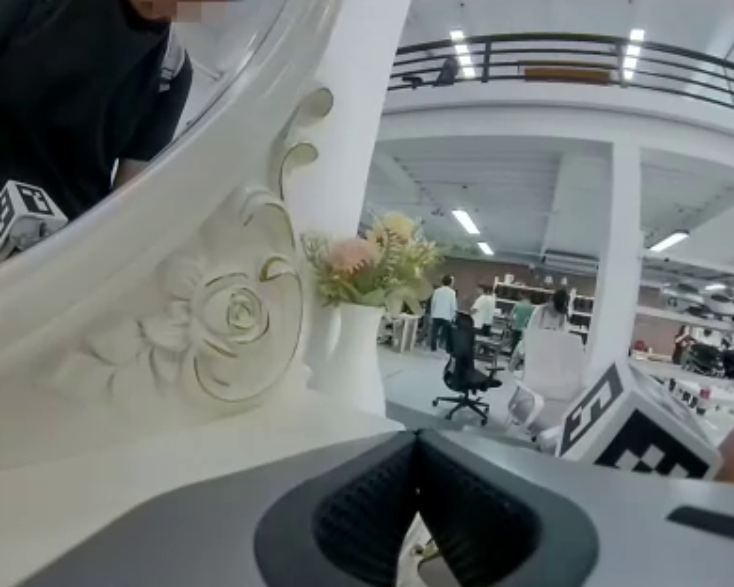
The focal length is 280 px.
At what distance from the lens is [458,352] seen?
2.882 meters

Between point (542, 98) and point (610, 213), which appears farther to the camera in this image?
point (542, 98)

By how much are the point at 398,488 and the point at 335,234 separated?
1.055 feet

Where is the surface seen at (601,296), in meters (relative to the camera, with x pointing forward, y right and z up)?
(1.527, 1.577, -0.007)

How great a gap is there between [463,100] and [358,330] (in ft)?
8.259

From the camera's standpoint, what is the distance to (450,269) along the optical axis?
447.9cm

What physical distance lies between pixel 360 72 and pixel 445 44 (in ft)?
10.452

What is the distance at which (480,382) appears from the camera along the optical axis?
109.84 inches

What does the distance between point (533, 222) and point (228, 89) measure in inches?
167.95

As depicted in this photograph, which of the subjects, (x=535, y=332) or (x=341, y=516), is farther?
(x=535, y=332)

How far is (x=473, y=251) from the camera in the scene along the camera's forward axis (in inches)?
168.04

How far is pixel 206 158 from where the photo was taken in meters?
0.178

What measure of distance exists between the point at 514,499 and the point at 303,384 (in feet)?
0.992

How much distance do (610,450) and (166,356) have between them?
0.274 meters

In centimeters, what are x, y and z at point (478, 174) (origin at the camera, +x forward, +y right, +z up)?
(300.6, 126.8, 142.0)

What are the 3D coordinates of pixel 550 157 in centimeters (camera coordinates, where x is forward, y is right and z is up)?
(218.3, 167.8, 132.5)

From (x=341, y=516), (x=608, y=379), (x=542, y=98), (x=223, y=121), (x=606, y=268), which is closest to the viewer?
(x=341, y=516)

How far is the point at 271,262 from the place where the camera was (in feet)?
0.864

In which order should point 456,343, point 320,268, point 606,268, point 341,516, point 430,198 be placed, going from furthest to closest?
point 430,198 → point 456,343 → point 606,268 → point 320,268 → point 341,516

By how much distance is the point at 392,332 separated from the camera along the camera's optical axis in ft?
16.283

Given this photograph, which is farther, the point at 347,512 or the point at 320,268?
the point at 320,268

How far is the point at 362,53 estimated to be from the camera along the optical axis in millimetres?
334

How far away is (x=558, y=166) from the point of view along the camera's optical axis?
2278mm
